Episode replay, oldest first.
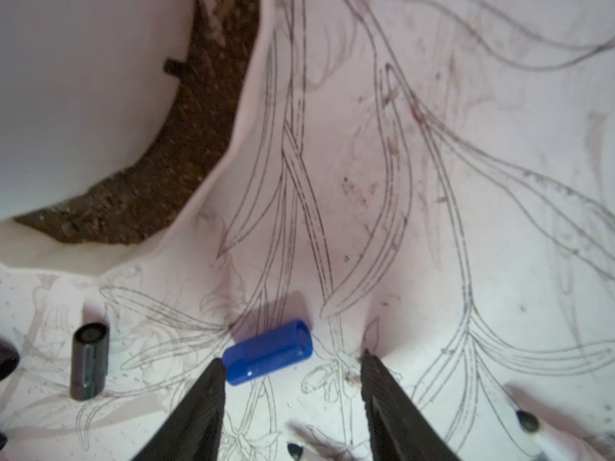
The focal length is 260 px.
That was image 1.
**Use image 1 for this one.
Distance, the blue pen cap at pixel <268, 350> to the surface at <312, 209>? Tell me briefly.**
Estimated: 0.053 m.

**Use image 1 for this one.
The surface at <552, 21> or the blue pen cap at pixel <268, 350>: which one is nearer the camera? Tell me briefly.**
The surface at <552, 21> is the nearer one.

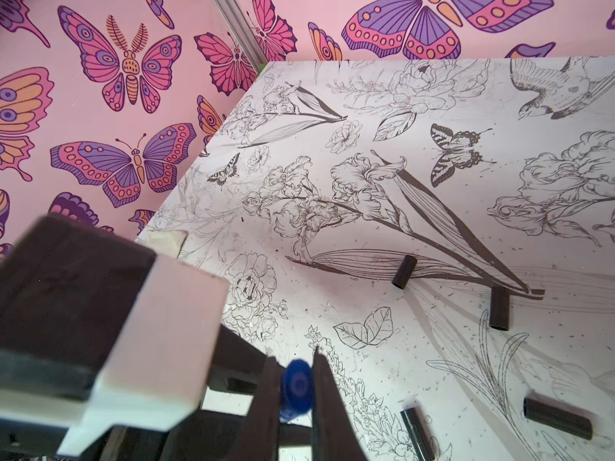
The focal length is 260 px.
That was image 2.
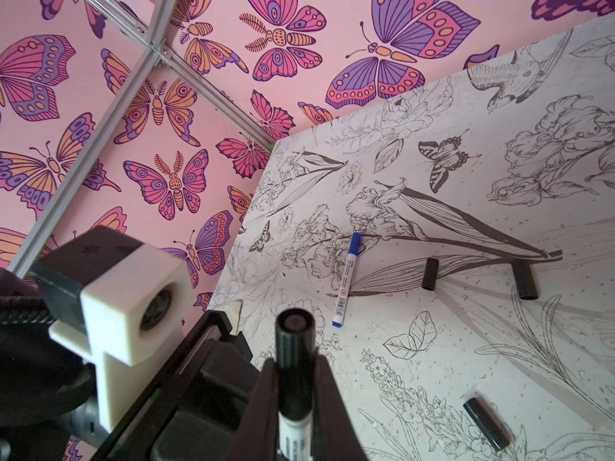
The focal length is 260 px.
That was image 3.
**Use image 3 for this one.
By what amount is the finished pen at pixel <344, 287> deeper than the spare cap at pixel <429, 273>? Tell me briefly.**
Roughly 0.074 m farther from the camera.

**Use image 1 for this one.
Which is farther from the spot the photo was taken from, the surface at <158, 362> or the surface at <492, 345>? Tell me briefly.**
The surface at <158, 362> is the farther one.

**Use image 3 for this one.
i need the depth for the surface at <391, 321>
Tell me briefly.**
It's about 0.334 m away.

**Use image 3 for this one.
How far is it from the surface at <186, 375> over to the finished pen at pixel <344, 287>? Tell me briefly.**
Looks like 0.278 m.

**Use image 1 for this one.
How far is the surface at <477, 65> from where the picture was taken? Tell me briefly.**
That's 0.068 m.

